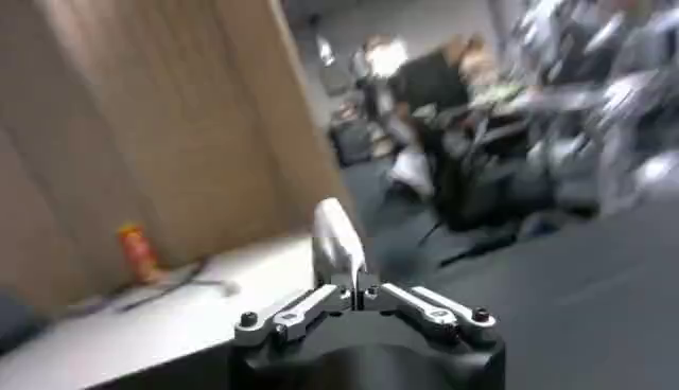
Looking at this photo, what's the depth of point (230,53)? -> 124.9cm.
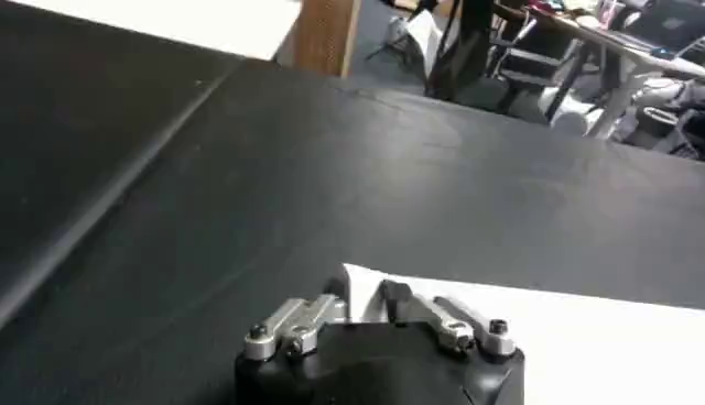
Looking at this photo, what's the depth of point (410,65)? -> 334.0cm.
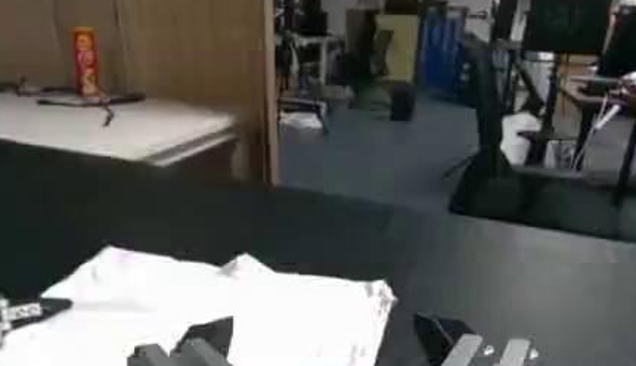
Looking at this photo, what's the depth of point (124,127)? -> 117.6cm.
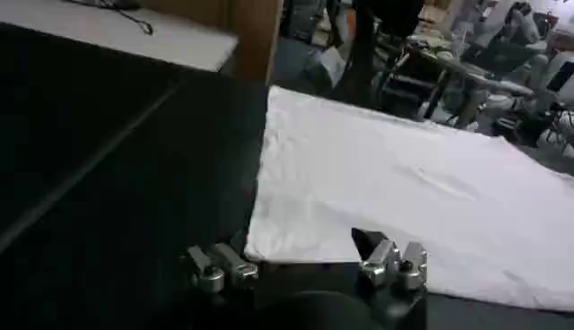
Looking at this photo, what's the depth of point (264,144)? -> 48.4cm.
